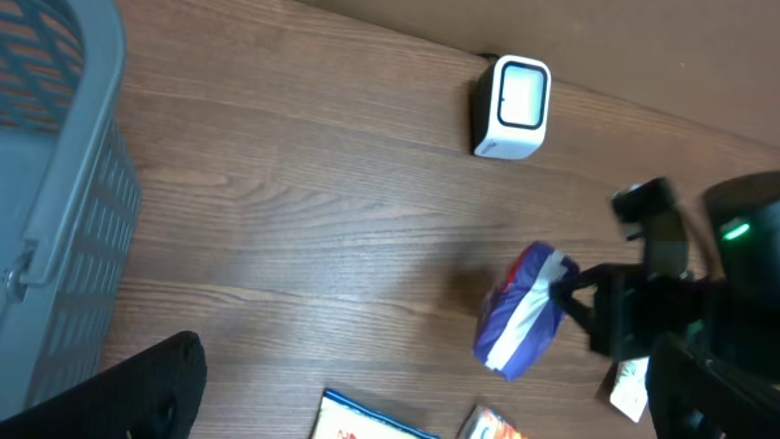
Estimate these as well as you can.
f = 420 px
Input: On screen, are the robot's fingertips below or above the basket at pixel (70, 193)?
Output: below
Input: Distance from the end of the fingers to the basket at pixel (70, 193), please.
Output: ~20.0 centimeters
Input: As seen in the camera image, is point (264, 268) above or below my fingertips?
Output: above
